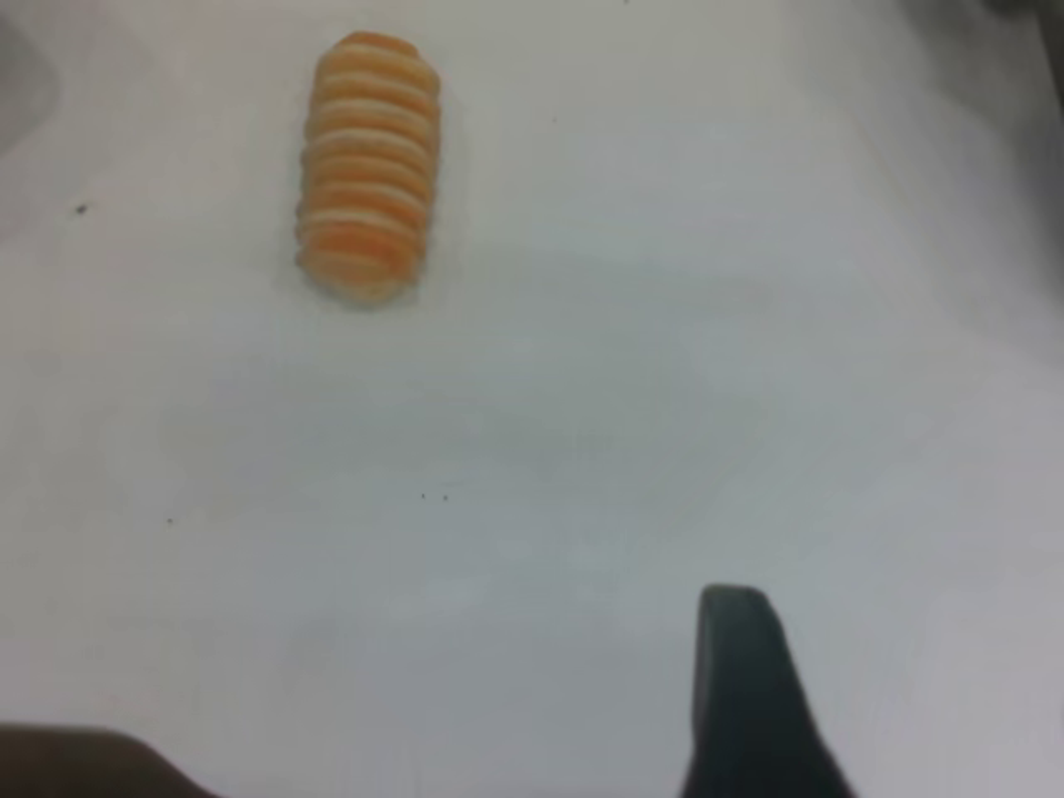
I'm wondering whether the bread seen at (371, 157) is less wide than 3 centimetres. No
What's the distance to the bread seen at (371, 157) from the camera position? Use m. 0.47 metres.
